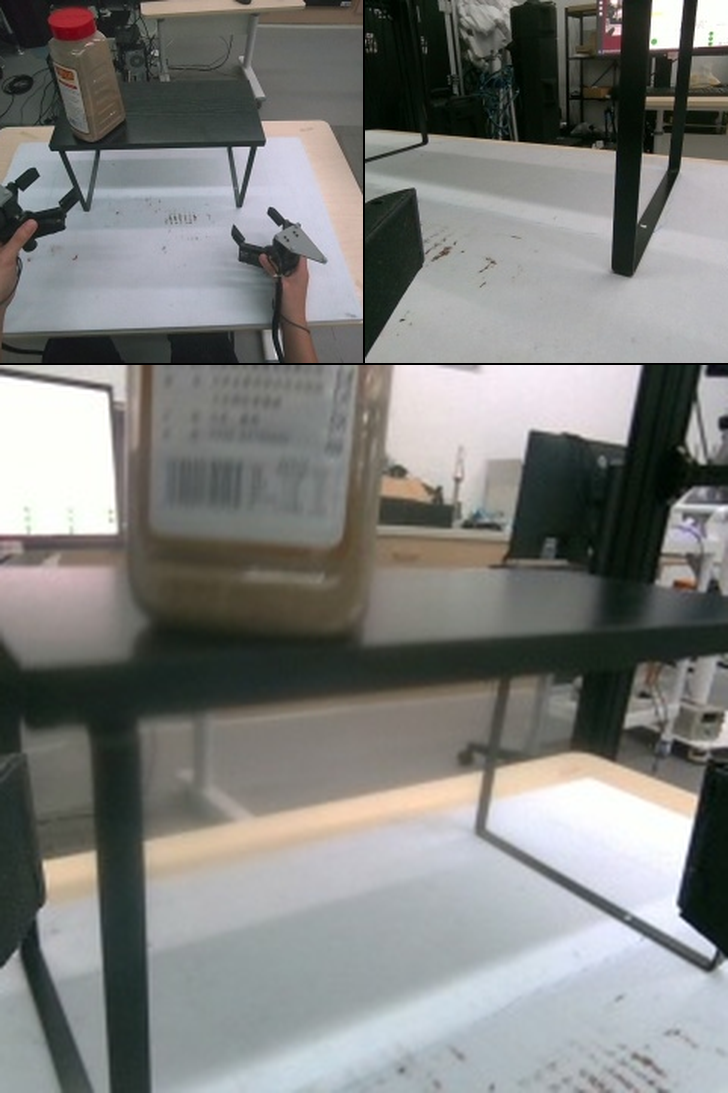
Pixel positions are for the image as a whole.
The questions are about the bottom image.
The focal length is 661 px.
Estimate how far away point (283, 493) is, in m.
0.165
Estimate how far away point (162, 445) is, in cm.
16.6
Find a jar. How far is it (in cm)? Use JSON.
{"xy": [256, 503], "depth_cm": 16.6}
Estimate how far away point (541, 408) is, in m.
3.437
